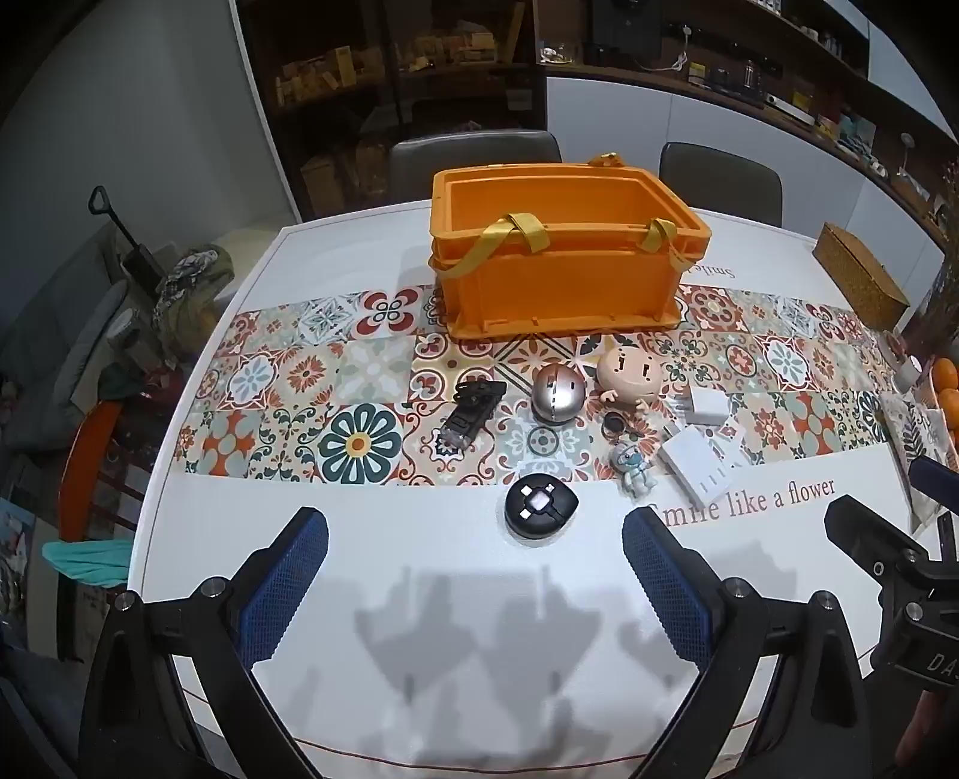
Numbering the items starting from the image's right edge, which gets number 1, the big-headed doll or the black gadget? The big-headed doll.
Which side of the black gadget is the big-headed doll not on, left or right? Left.
